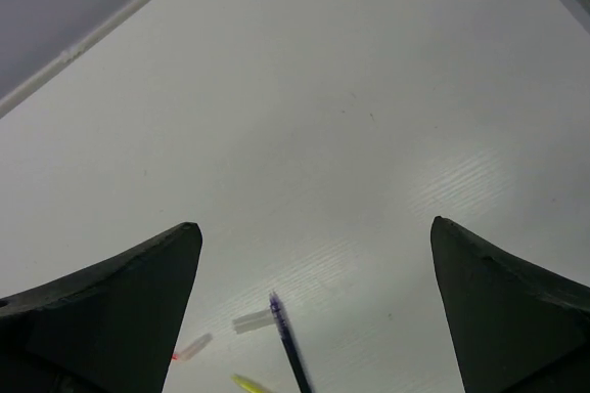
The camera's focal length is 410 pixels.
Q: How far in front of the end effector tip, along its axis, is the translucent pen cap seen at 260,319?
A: 6.7 cm
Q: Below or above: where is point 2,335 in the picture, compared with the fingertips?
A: below
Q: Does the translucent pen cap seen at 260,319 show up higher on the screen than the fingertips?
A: no
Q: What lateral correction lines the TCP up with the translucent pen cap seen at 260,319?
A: 6.3 cm left
